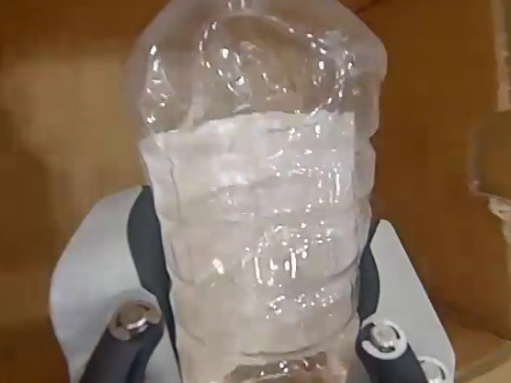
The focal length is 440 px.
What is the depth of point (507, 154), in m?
0.249
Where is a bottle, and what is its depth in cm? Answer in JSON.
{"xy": [255, 77], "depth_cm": 9.8}
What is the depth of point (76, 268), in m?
0.104
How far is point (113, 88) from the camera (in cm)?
29.5
